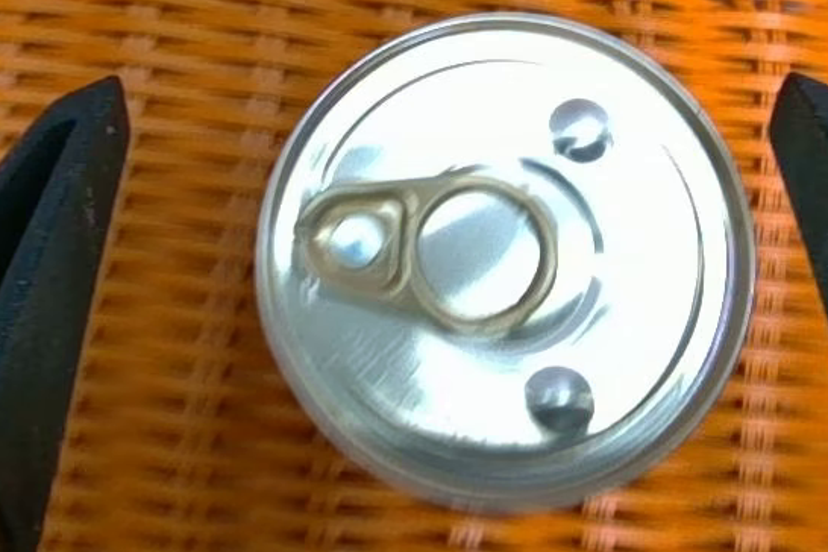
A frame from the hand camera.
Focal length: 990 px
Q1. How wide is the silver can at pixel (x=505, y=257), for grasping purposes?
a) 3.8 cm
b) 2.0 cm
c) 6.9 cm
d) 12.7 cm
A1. c)

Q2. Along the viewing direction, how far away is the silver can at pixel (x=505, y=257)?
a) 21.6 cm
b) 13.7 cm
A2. b)

